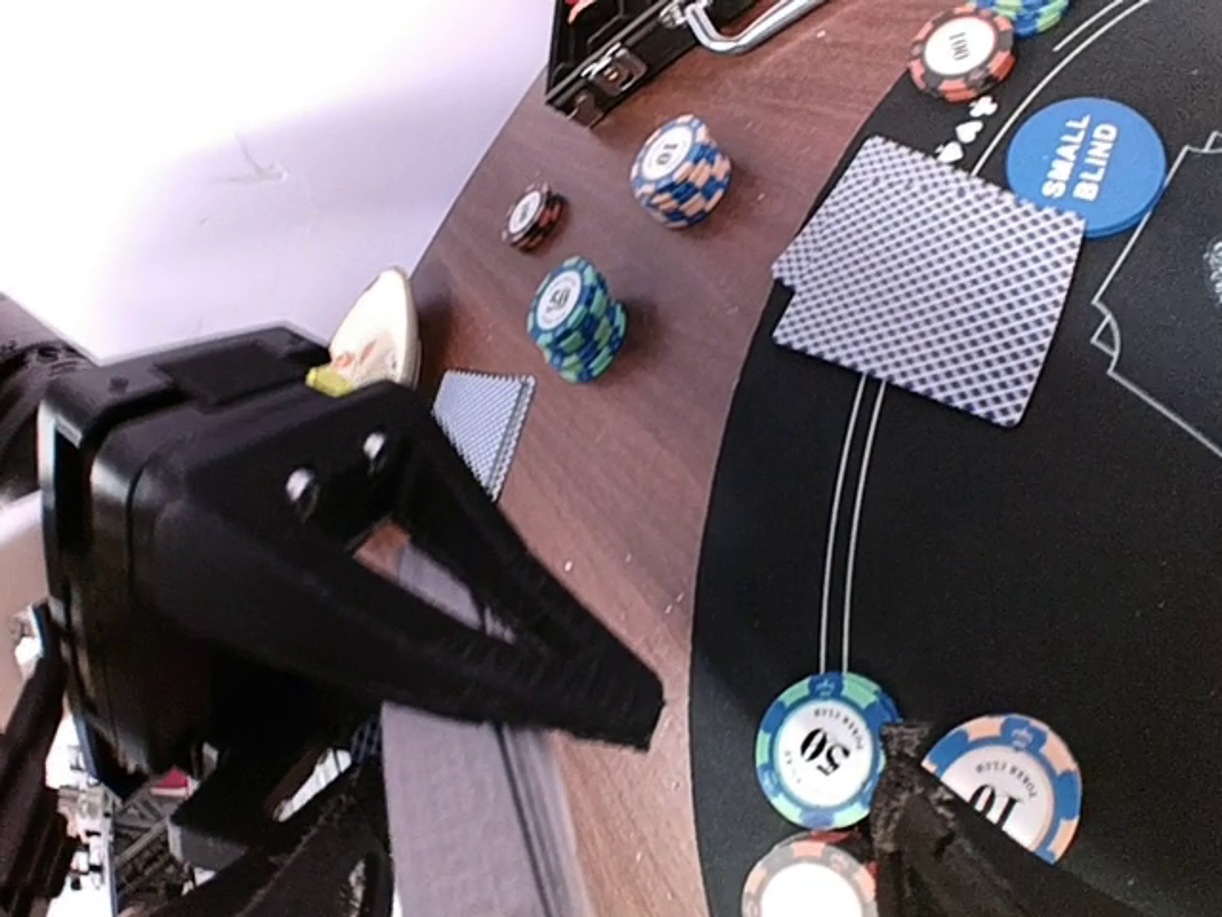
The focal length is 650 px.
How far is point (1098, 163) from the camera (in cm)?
13.2
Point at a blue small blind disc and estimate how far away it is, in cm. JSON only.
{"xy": [1085, 163], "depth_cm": 13.5}
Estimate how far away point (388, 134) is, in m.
0.46
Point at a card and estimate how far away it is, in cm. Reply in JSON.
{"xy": [930, 277], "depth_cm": 16.7}
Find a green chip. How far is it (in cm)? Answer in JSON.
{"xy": [825, 726], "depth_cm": 14.7}
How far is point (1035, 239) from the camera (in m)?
0.14
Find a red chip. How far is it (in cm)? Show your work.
Location: (533, 214)
Endpoints: (515, 246), (551, 189)
Size in the image = sqrt((551 - 515)^2 + (246 - 189)^2) = 67 px
True size: about 3.7 cm
Depth = focal length * true size / size in the image = 650 * 3.7 / 67 = 35.9 cm
